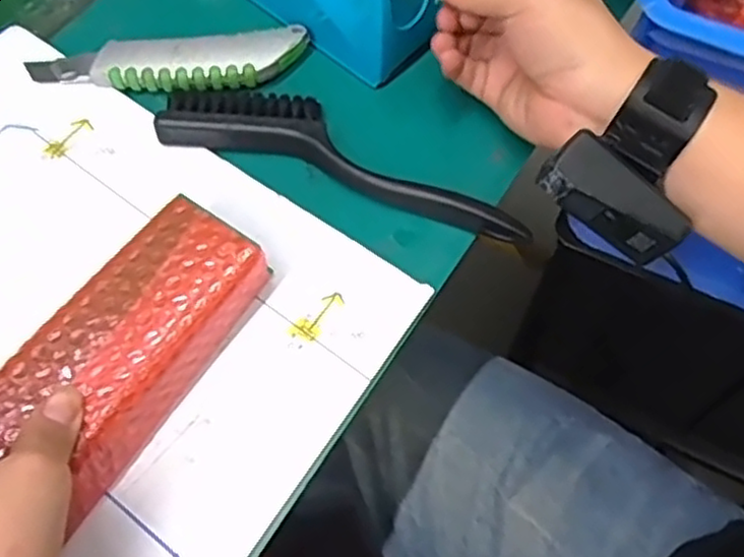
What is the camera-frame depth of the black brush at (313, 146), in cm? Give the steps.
Opposite edges: (154, 125), (532, 233)
Actual span across the view ≈ 22.2 cm
Span in the image = sqrt((532 - 154)^2 + (233 - 125)^2) = 393 px
Focal length ≈ 730 px
Depth = focal length * actual span / span in the image = 730 * 22.2 / 393 = 41.2 cm
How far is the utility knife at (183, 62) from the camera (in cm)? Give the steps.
Opposite edges: (28, 73), (306, 49)
Actual span across the view ≈ 17.0 cm
Span in the image = sqrt((306 - 28)^2 + (73 - 49)^2) = 279 px
Depth = focal length * actual span / span in the image = 730 * 17.0 / 279 = 44.5 cm
